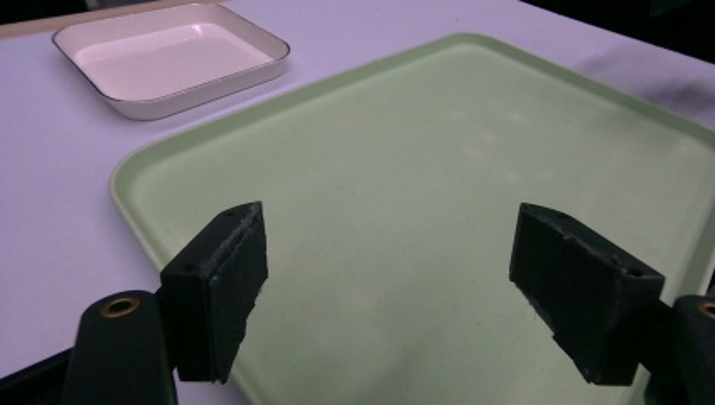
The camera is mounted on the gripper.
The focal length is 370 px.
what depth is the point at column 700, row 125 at 29.2 cm
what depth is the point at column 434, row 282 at 18.1 cm
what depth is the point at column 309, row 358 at 15.0 cm
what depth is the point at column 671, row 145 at 28.6 cm
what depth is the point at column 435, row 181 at 23.3 cm
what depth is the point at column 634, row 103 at 31.6 cm
